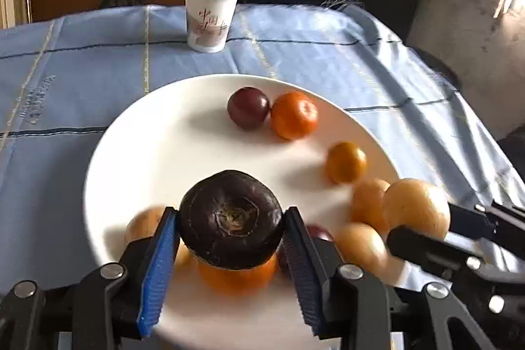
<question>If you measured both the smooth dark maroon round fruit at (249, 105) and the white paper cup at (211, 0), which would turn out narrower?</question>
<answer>The smooth dark maroon round fruit</answer>
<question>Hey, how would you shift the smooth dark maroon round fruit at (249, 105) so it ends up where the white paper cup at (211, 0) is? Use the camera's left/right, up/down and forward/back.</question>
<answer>Left: 4.0 cm / up: 13.7 cm / forward: 6.0 cm</answer>
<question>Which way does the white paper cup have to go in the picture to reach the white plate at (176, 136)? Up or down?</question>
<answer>Down</answer>
